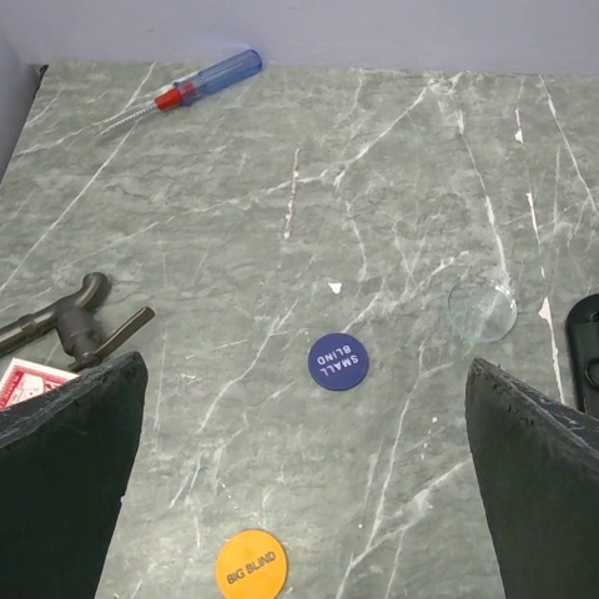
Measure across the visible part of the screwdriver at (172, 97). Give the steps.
True span ~ 18.0 cm
Edges: (102, 130), (260, 58)
Apparent span = sqrt((260 - 102)**2 + (130 - 58)**2) = 174 px
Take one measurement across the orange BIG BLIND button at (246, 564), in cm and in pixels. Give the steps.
True span ~ 4.8 cm
Edges: (216, 564), (286, 564)
Apparent span = 286 - 216 = 70 px
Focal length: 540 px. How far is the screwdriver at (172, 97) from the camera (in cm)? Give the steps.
Depth = focal length * true span / apparent span = 540 * 18.0 / 174 = 55.9 cm
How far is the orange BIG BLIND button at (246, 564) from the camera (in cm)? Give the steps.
Depth = focal length * true span / apparent span = 540 * 4.8 / 70 = 37.0 cm
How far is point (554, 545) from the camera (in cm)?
8.9
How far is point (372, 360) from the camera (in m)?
0.43
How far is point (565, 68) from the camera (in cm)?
57.2
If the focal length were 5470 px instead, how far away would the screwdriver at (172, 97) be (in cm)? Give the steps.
Depth = focal length * true span / apparent span = 5470 * 18.0 / 174 = 565.9 cm
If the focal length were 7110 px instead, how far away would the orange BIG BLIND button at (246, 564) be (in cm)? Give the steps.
Depth = focal length * true span / apparent span = 7110 * 4.8 / 70 = 487.5 cm
